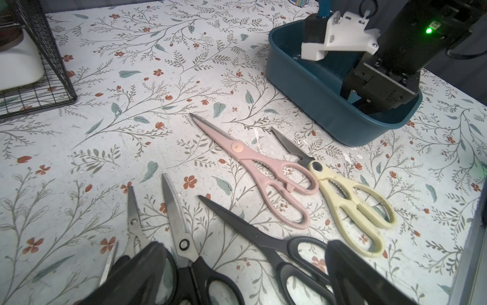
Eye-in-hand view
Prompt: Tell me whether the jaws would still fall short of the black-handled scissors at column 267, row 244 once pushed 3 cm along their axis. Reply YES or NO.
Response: YES

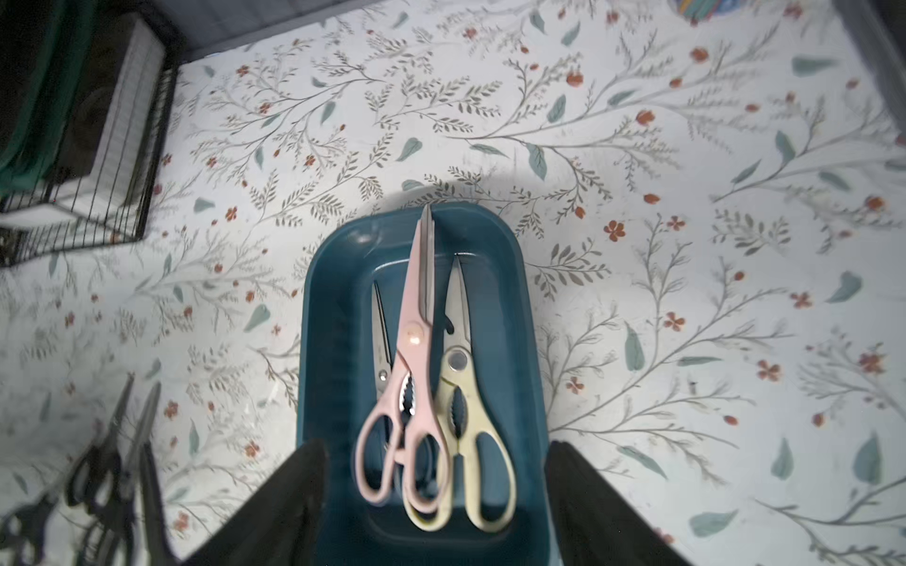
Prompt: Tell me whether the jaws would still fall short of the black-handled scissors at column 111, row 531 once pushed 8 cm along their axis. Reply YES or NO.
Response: YES

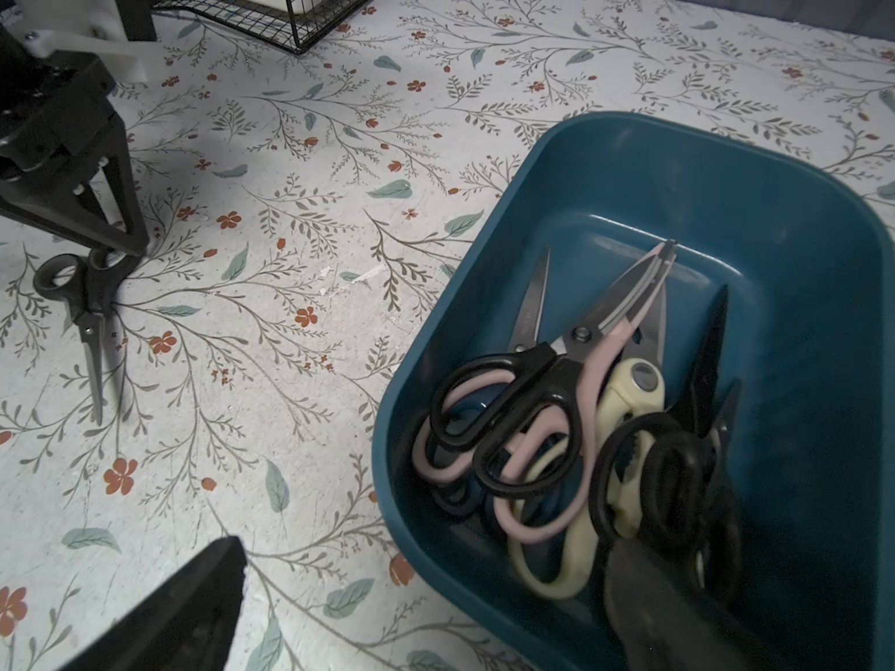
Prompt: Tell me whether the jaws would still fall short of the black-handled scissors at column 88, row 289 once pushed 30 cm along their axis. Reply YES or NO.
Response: NO

